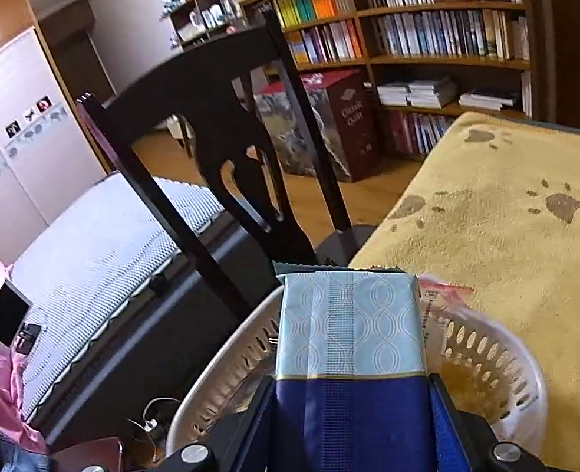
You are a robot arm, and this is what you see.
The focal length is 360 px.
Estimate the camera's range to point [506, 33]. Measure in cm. 109.1 centimeters
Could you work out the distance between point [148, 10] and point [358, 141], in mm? 2948 millimeters
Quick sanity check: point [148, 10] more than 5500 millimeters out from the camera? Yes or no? no
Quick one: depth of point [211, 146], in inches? 25.1 inches
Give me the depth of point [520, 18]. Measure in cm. 100.7 centimeters
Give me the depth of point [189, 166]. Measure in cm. 300.0 centimeters
